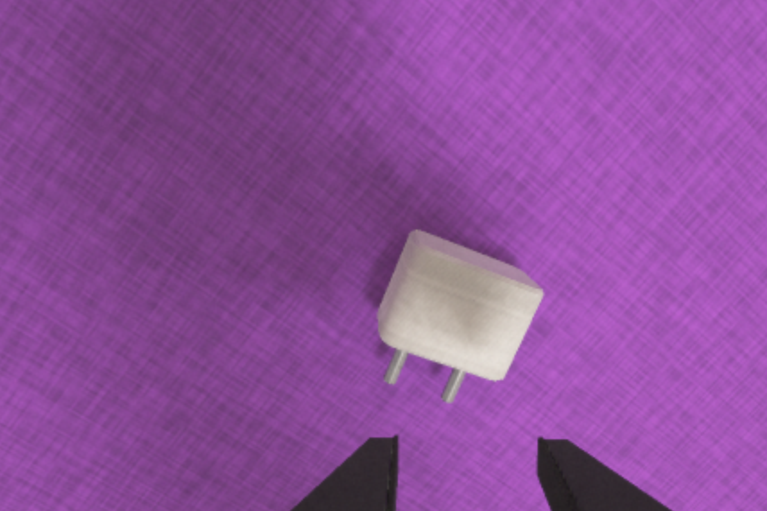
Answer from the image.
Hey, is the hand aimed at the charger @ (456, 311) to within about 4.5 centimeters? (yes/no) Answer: yes
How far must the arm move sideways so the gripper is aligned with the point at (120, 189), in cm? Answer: left 9.4
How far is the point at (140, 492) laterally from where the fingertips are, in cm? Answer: left 10.2
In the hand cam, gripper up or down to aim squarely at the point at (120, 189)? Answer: up
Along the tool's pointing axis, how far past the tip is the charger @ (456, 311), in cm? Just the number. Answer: 4.0
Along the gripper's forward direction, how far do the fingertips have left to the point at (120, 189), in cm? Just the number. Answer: 5.4
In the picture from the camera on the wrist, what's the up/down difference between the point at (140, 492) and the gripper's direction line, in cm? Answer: down 4.9
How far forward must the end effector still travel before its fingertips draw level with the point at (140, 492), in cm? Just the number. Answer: 6.2
